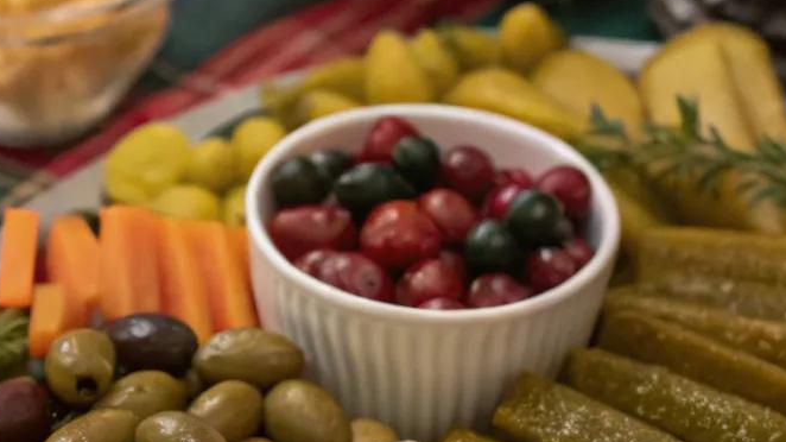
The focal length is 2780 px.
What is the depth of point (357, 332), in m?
0.77
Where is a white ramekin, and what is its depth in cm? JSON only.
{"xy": [428, 340], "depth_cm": 76.5}
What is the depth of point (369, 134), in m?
0.83
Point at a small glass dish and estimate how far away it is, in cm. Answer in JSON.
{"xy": [27, 43], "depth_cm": 88.5}
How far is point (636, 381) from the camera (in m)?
0.76
